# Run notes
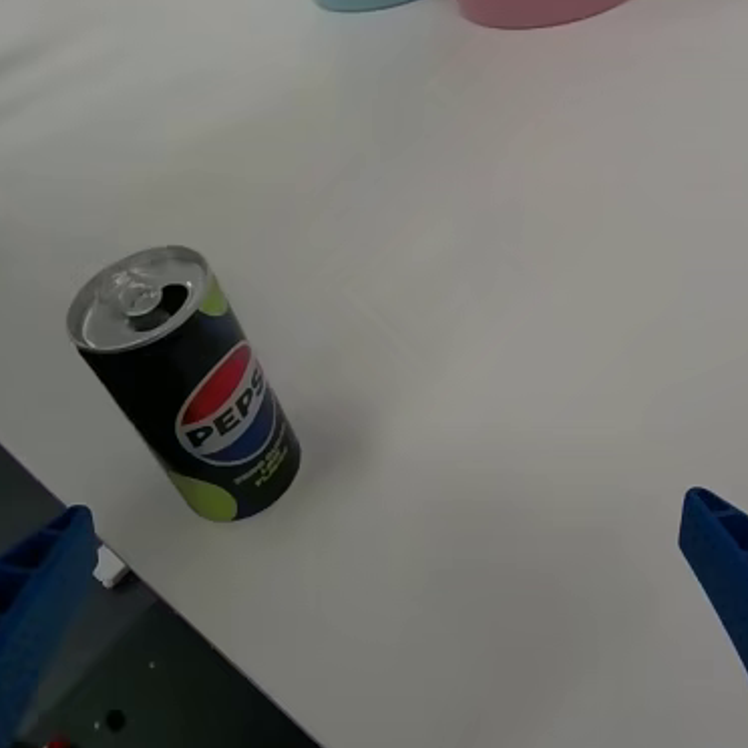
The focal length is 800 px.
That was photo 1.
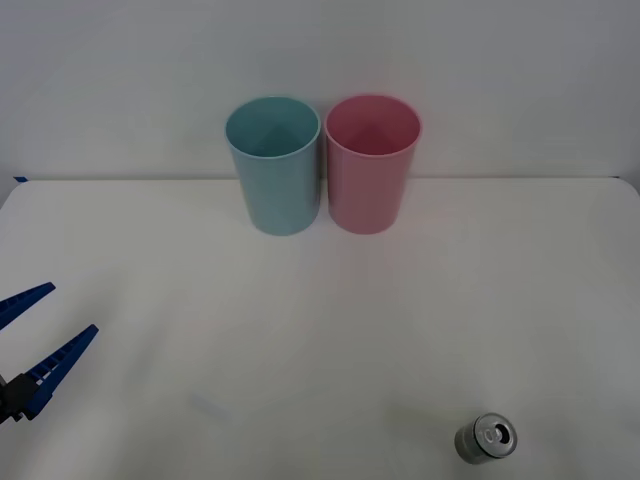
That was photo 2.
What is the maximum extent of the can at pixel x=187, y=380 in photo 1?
Looks like 4.4 inches.
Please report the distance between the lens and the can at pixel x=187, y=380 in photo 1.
Its depth is about 10.4 inches.
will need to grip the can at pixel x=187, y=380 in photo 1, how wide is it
That'd be about 1.9 inches.
